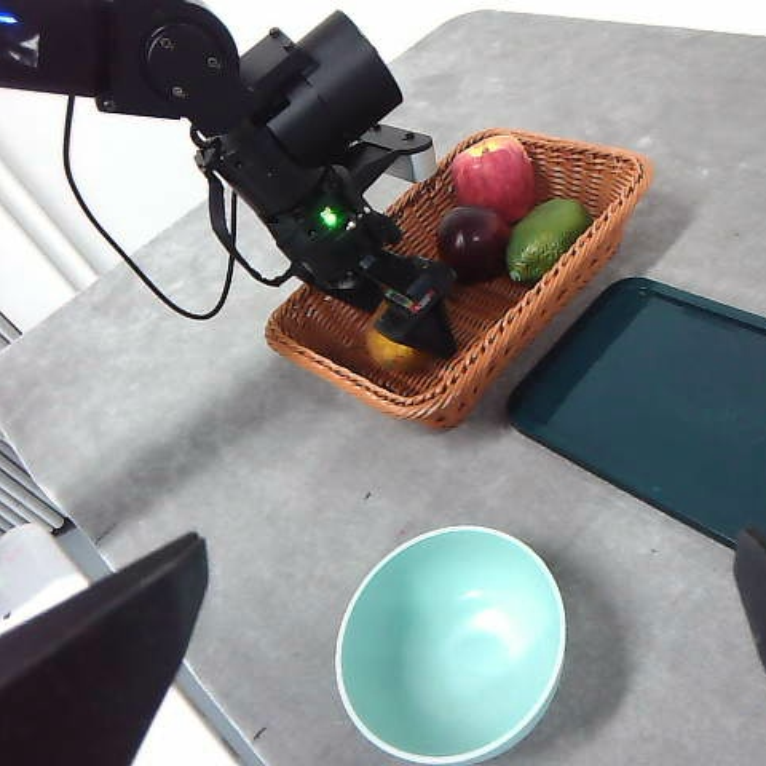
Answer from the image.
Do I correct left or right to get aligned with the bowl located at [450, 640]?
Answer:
left
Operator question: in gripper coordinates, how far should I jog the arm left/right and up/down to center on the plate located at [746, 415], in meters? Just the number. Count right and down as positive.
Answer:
[0.174, 0.115]
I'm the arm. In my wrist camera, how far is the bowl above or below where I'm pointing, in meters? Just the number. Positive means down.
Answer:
0.216
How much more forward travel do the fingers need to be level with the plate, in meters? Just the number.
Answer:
0.315
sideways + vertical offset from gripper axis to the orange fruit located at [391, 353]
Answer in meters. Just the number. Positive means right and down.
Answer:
[-0.060, 0.104]
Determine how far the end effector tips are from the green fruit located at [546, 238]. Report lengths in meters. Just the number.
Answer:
0.444
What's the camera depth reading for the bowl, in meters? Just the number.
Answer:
0.412
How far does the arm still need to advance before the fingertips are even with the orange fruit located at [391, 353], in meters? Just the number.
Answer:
0.406
